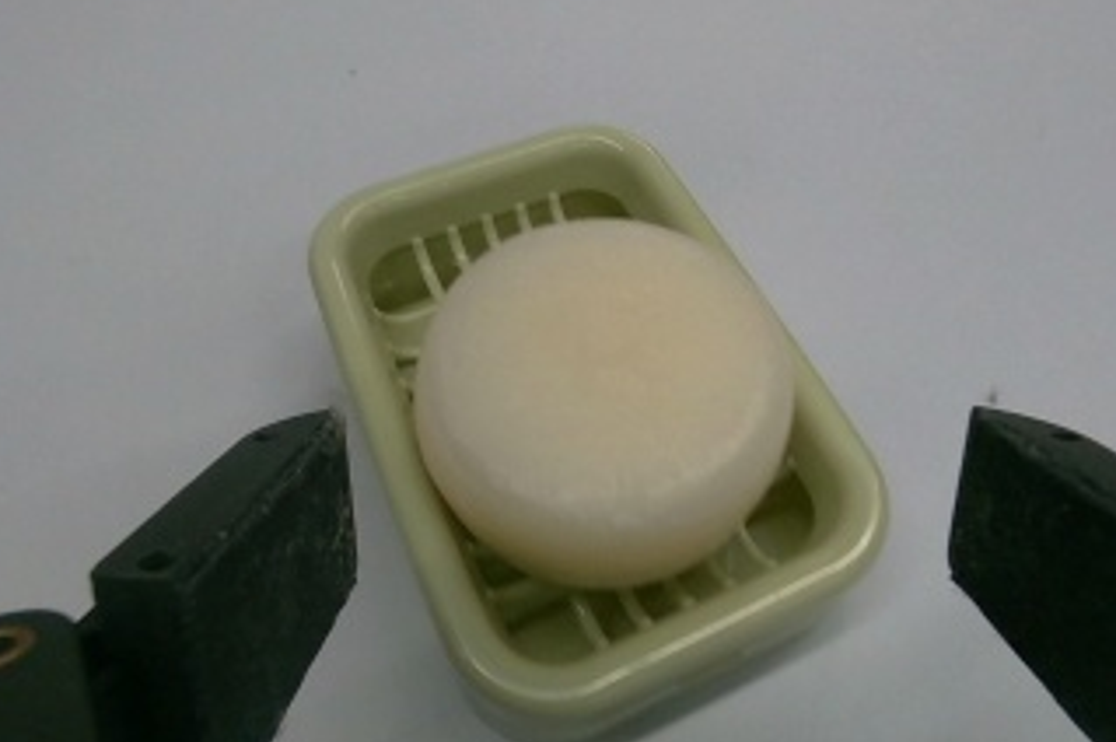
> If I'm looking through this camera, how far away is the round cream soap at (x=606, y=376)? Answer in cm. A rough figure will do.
The depth is 12 centimeters.
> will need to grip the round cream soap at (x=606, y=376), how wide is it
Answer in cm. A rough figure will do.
About 6 centimeters.
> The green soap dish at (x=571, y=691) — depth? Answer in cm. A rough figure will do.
That's 12 centimeters.
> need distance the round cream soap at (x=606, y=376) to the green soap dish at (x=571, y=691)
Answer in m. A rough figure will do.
Around 0.05 meters, point to point.
